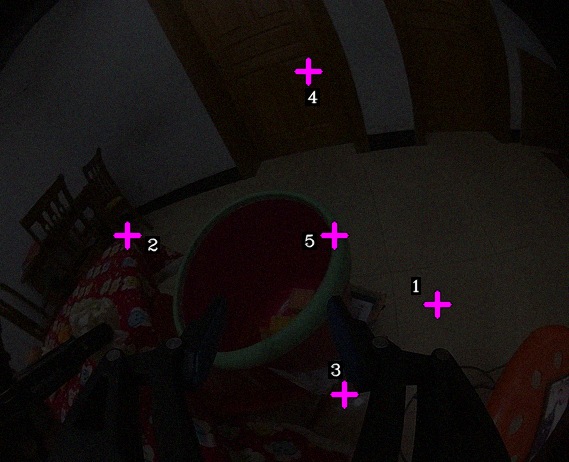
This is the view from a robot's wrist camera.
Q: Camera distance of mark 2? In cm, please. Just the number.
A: 44.9
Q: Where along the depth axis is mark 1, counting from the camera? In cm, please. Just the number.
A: 57.7
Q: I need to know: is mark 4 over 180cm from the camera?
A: No.
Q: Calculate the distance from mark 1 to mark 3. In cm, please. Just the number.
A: 41.8
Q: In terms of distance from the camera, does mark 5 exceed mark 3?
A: No.
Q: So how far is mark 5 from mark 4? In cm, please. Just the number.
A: 151.7
